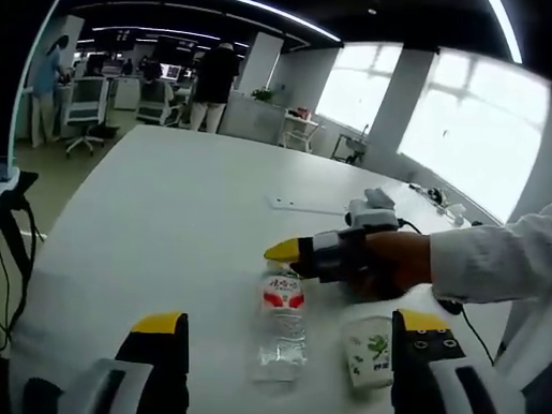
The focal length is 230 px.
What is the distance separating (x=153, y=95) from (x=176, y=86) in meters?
0.753

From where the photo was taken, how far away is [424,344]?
0.218ft

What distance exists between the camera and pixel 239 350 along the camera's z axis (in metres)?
0.210

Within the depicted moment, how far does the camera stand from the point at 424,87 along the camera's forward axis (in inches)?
88.67

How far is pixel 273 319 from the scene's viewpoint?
0.217 metres

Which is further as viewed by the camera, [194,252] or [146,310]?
[194,252]

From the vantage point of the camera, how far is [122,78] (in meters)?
3.047

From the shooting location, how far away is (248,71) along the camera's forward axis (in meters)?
5.071

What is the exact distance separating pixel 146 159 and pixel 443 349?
2.239 feet

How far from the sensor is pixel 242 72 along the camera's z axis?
5.084 meters

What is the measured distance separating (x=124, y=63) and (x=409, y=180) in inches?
193.24

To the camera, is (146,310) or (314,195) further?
(314,195)

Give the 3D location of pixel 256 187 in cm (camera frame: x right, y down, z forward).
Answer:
(-5.2, -5.3, 60.1)

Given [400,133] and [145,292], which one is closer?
[145,292]

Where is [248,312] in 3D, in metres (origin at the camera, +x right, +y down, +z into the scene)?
(-0.037, 0.132, 0.261)

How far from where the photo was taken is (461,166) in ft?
6.213

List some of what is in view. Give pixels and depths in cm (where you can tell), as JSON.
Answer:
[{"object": "white table", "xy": [176, 207], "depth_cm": 40.6}, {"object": "white power strip", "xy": [310, 206], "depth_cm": 59.5}, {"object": "paper cup", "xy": [369, 352], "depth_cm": 19.5}, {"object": "white sleeve", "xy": [508, 261]}, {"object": "bottle", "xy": [279, 321], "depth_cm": 21.5}]

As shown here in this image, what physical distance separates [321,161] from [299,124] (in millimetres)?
2701
